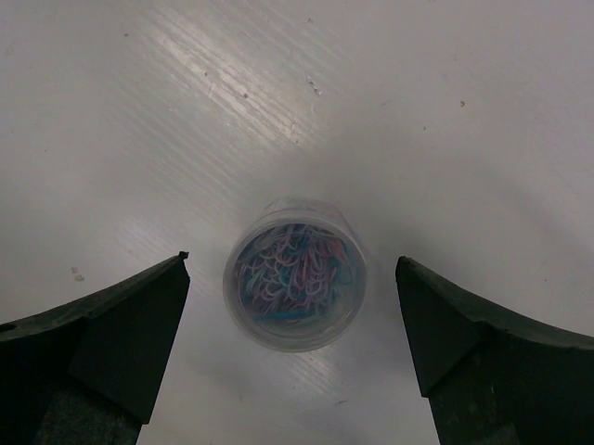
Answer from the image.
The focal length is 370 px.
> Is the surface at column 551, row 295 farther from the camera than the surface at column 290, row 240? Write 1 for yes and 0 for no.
1
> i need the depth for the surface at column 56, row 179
~7.3 inches
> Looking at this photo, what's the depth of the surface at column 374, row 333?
~8.1 inches
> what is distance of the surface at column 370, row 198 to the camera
~7.6 inches
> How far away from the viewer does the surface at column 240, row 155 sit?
~7.4 inches
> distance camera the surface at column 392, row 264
~7.9 inches
